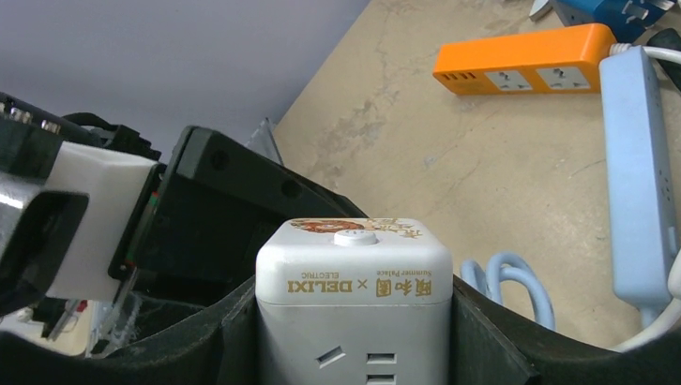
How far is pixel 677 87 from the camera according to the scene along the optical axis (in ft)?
0.88

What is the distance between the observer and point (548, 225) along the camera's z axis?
31.0cm

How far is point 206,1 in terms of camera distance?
59.9 centimetres

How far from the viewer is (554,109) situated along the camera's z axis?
340 millimetres

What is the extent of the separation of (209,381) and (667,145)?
317mm

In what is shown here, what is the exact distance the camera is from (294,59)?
2.248ft

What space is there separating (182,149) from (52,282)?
0.206 ft

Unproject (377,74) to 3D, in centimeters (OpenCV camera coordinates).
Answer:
(5.1, -16.1, 55.3)

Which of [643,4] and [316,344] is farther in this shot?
[643,4]

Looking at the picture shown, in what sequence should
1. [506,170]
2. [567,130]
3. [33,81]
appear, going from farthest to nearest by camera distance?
[33,81] → [506,170] → [567,130]

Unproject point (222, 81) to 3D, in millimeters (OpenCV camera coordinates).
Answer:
(-192, -182, 677)

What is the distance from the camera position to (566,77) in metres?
0.31

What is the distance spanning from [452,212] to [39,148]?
324 millimetres

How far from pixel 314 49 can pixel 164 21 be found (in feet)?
0.75

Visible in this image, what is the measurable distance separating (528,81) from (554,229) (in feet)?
0.43

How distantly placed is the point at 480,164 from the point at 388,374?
312mm

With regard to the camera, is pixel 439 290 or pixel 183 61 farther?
pixel 183 61

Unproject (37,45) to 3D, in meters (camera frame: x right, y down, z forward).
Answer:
(-0.416, -0.202, 0.575)

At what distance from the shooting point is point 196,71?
65.6 centimetres

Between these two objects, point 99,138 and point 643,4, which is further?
point 643,4

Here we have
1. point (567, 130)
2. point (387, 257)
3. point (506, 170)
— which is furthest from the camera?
point (506, 170)

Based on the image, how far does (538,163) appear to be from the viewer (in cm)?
33.4

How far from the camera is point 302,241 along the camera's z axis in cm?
10.5
